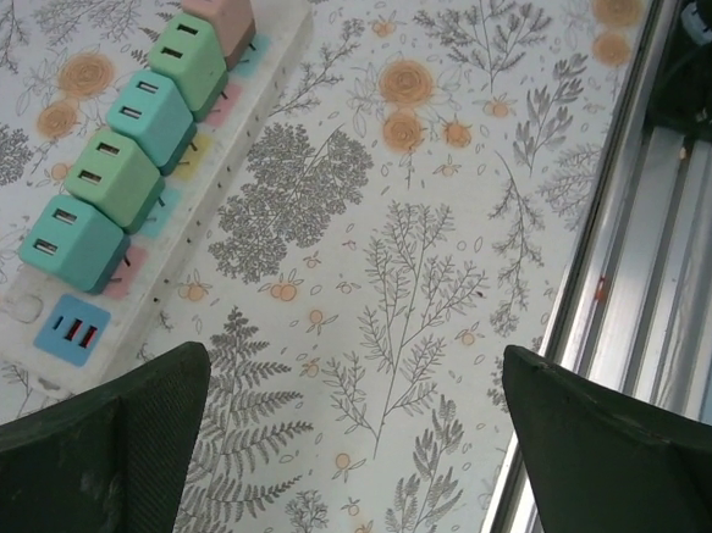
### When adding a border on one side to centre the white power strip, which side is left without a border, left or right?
Right.

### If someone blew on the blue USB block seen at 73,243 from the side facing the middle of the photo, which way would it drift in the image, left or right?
Left.

